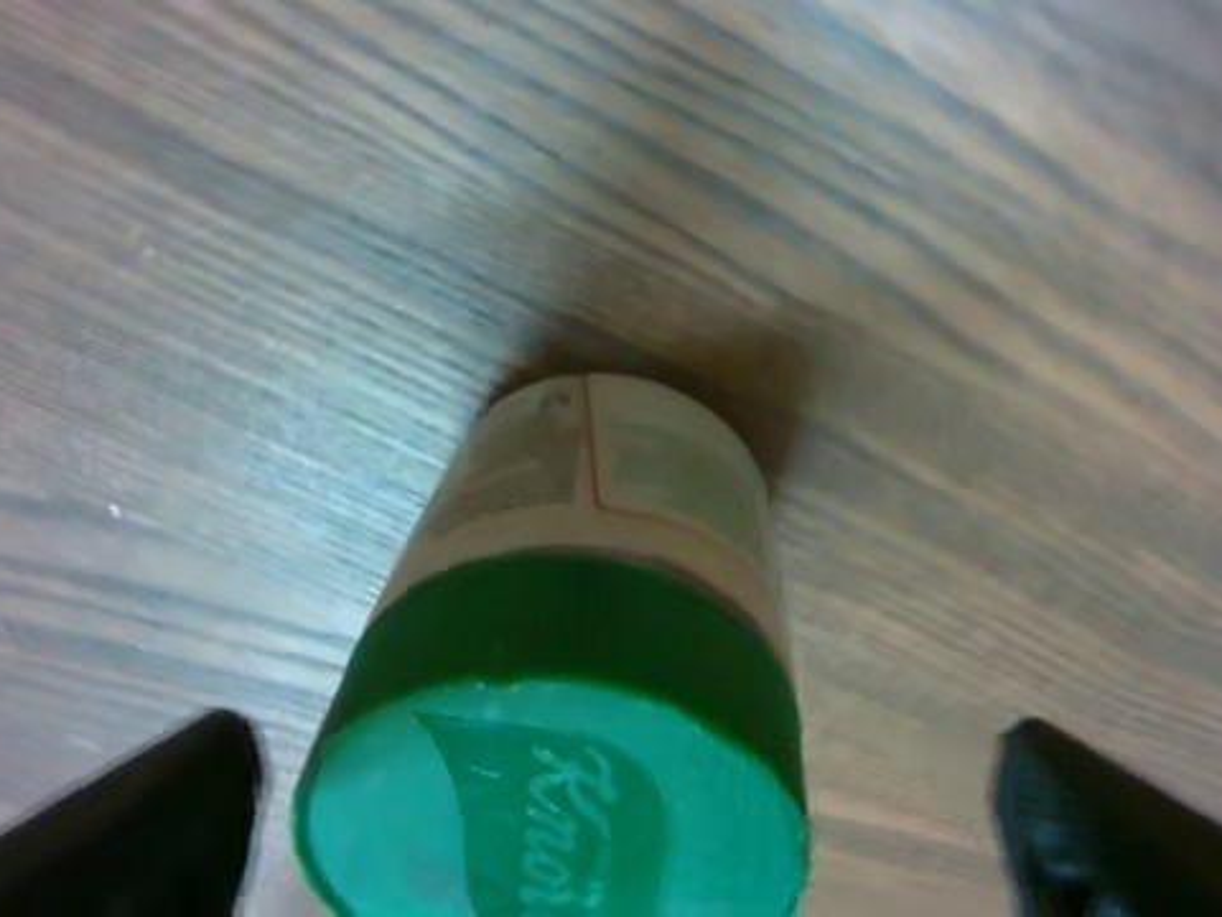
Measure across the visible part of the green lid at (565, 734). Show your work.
Real size ≈ 5.4 cm
Edges: (322, 734), (798, 734)
Size in the image = 798 − 322 = 476 px
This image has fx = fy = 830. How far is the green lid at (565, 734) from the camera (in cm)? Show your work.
Depth = focal length × real size / size in the image = 830 × 5.4 / 476 = 9.4 cm
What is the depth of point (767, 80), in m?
0.14
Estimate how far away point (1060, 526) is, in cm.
17.4
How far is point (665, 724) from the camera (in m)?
0.09
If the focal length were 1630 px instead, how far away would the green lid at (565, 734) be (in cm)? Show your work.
Depth = focal length × real size / size in the image = 1630 × 5.4 / 476 = 18.5 cm
